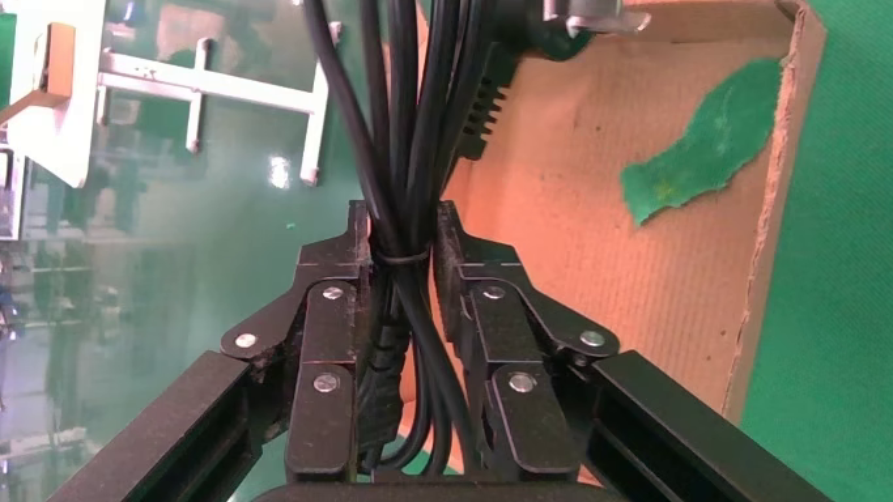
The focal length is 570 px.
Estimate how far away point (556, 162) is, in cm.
32.1
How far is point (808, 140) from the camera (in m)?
0.237
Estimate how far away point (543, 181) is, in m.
0.328
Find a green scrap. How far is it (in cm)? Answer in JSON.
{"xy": [700, 145], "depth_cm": 26.6}
